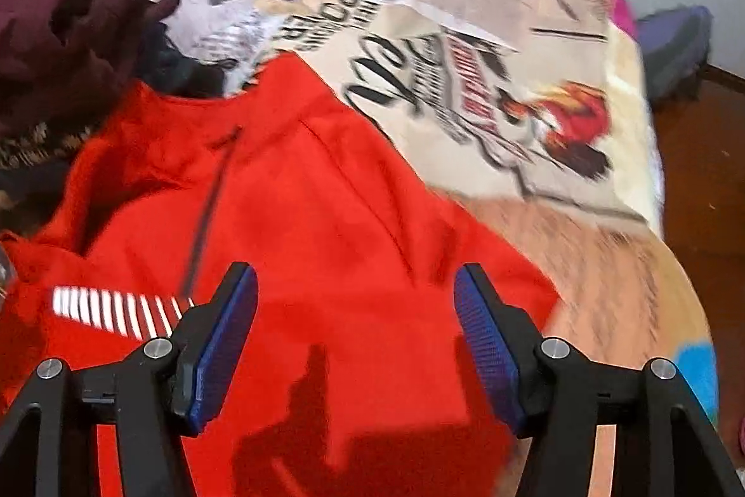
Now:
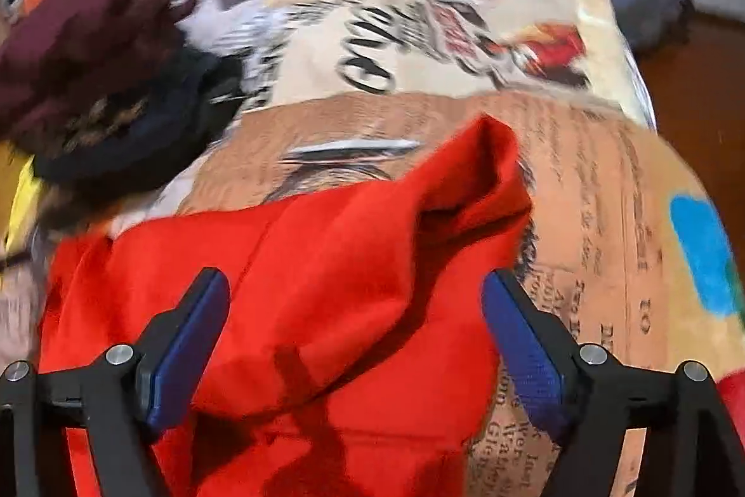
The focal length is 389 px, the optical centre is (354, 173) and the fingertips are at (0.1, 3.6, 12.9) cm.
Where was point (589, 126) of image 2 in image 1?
[613, 256]
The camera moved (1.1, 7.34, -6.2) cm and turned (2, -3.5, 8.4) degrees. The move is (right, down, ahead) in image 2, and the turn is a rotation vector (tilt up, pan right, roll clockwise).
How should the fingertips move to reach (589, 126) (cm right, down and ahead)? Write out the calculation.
Match in image 1: (613, 256)
Lens distortion: too large to triangulate
Estimated depth ≈ 26.2 cm
Right of the camera ≈ 18.4 cm
Down from the camera ≈ -3.6 cm
Offset = (right, down, depth) − fingertips = (18.4, -3.6, 26.2) − (0.1, 3.6, 12.9) = (18.3, -7.2, 13.3) cm
Is that point where the fingertips would close? no
